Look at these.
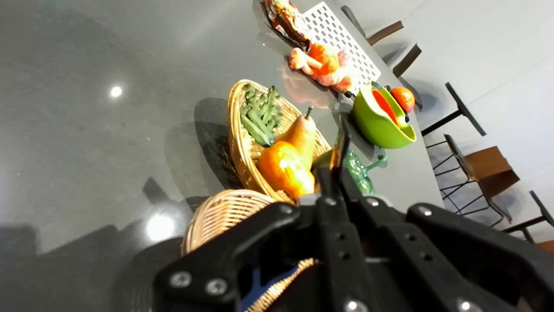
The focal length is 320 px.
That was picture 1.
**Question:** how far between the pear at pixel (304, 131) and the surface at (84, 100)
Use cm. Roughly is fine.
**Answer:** 21 cm

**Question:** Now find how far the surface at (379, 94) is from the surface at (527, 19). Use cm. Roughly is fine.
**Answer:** 256 cm

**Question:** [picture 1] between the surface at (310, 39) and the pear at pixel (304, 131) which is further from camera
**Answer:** the surface at (310, 39)

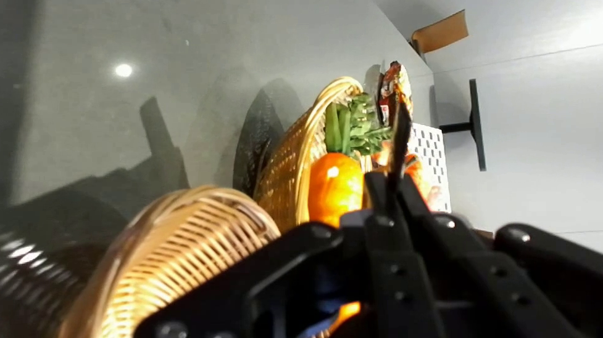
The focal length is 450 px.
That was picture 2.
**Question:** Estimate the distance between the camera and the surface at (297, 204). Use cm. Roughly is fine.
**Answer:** 26 cm

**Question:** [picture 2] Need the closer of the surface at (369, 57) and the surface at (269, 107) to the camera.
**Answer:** the surface at (269, 107)

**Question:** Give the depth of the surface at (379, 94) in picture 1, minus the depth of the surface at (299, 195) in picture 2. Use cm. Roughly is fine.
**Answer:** 52 cm

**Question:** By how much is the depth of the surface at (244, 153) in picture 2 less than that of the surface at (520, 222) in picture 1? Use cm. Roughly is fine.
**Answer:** 270 cm

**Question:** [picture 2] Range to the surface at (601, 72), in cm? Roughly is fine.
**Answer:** 277 cm

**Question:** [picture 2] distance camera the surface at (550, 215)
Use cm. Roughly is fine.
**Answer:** 292 cm

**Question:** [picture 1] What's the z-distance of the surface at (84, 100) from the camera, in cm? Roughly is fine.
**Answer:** 29 cm

